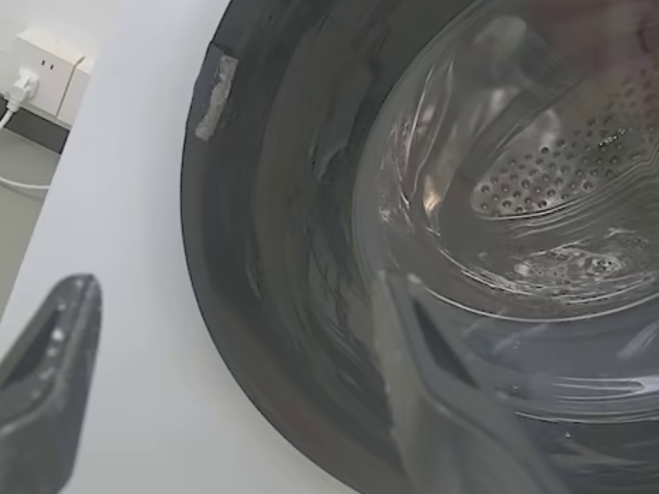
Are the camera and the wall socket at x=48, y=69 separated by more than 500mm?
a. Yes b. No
a
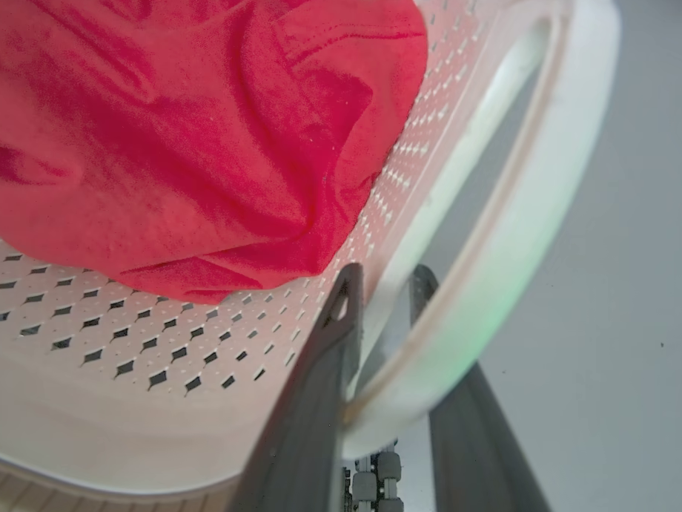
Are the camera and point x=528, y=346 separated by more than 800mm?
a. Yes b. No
b
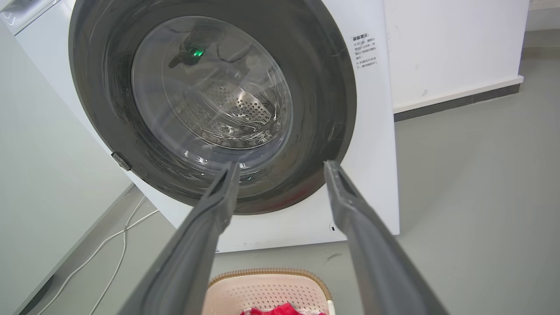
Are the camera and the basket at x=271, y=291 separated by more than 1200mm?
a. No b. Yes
a
